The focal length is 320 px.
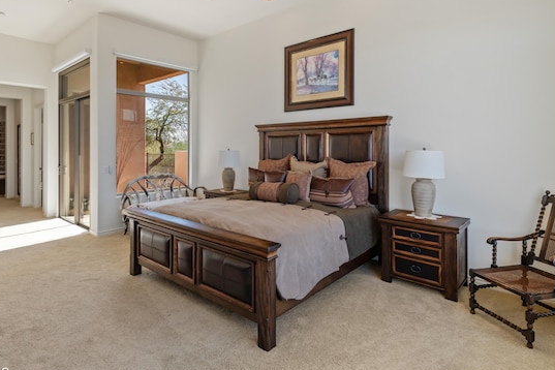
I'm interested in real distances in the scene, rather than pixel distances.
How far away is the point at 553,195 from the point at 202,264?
2995 millimetres

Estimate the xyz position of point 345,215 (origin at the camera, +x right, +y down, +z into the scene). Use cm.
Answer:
(65, 29, 314)

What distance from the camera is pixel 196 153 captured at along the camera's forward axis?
6.05m

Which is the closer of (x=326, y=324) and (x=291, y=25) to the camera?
(x=326, y=324)

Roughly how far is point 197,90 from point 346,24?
3.08 meters

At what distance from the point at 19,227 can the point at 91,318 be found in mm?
4088

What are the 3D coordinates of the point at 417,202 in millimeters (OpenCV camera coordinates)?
(1383, 164, 3264)

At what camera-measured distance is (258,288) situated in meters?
2.17

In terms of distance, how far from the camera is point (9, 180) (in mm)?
8369

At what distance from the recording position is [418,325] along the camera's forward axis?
2.51 meters

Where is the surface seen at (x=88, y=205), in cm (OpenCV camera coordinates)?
(-325, 34, 543)

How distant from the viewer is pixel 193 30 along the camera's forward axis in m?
5.36

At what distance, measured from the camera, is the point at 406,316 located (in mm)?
2639

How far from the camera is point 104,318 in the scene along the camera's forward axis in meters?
2.48

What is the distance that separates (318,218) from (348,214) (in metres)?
0.46

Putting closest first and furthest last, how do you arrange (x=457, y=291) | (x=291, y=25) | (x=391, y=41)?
(x=457, y=291) → (x=391, y=41) → (x=291, y=25)

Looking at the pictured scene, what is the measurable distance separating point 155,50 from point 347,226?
439cm

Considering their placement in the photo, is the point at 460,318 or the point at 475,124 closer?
the point at 460,318

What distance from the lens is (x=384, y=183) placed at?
376cm

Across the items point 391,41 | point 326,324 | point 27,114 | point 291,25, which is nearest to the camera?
point 326,324

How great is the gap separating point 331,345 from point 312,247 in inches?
27.0

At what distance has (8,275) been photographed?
327 cm

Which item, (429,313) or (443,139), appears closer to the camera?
(429,313)
